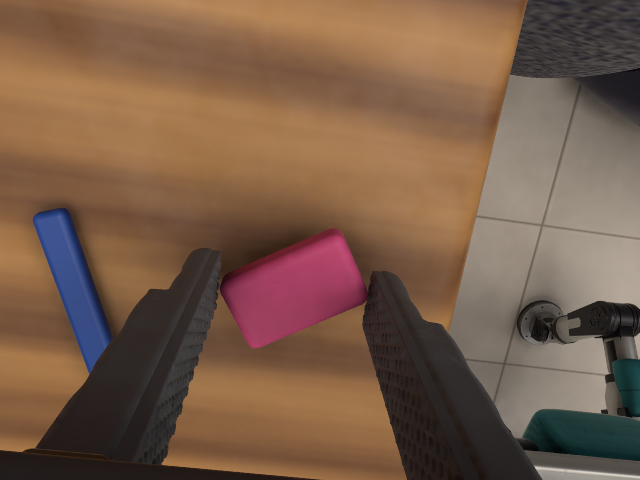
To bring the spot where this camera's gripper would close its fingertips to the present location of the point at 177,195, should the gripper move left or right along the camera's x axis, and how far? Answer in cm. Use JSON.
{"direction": "left", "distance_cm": 4.9}

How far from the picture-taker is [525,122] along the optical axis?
40.85 inches

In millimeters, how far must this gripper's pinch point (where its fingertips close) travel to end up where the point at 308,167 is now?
51

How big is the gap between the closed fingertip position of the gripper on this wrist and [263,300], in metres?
0.017

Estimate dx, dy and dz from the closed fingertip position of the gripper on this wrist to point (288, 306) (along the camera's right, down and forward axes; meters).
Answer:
(-0.001, 0.005, -0.012)

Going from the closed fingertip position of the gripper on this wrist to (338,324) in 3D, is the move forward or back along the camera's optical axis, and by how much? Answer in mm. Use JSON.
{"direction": "forward", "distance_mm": 32}

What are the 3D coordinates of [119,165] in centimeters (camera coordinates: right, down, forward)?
(-8.1, -3.0, 21.5)

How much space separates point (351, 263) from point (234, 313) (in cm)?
4.7

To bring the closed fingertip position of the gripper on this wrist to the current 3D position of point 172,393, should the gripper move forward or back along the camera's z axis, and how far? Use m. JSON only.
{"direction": "back", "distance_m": 0.083}

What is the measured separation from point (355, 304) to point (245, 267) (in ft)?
0.142

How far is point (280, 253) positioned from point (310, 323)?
0.093 feet

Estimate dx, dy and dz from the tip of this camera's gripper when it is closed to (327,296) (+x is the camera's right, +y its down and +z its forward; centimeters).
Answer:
(1.3, 0.2, -1.3)

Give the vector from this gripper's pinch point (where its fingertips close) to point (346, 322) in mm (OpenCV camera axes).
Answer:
(22, 18, 32)

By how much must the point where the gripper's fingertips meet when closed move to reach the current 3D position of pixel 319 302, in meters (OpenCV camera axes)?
(0.010, 0.004, -0.012)

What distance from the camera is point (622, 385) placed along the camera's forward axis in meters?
0.860

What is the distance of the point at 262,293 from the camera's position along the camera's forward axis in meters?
0.193

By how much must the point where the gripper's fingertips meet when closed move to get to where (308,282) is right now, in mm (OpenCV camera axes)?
(6, -4, -15)

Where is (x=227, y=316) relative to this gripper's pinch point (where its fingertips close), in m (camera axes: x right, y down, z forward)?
(-0.031, 0.015, 0.028)

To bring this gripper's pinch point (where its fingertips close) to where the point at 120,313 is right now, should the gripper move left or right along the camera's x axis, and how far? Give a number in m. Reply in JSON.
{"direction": "left", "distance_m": 0.077}

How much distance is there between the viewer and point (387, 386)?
15.9 cm
